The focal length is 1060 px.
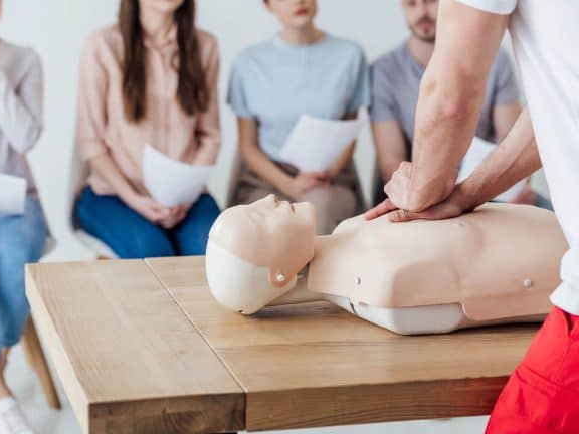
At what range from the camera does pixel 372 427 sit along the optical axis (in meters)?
2.85

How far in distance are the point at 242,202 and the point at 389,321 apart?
2.06 meters

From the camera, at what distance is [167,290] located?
5.53ft

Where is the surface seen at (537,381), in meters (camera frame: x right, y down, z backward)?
(0.29, 0.19, -1.25)

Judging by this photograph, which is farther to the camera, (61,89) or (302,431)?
(61,89)

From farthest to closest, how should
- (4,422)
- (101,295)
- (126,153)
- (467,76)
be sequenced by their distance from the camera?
(126,153)
(4,422)
(101,295)
(467,76)

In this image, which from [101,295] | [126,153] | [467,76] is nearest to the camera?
[467,76]

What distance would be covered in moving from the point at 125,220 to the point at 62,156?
92cm

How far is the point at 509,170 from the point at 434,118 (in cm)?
31

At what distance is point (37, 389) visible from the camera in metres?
3.17

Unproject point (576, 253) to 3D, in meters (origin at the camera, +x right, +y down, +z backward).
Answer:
(0.33, 0.04, -1.24)

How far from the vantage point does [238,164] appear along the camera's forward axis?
11.6 ft

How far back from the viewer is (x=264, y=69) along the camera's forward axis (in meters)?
3.55

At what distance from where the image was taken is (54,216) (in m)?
4.00

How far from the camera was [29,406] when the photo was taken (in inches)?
119

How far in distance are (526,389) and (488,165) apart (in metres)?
0.47

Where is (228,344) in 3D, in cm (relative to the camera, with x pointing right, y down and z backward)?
(-8, 17, -142)

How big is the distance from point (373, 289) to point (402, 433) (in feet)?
4.66

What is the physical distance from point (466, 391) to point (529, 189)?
6.69ft

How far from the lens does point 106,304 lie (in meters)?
1.59

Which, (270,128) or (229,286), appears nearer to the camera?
(229,286)

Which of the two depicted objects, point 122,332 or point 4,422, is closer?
point 122,332

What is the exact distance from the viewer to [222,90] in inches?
157
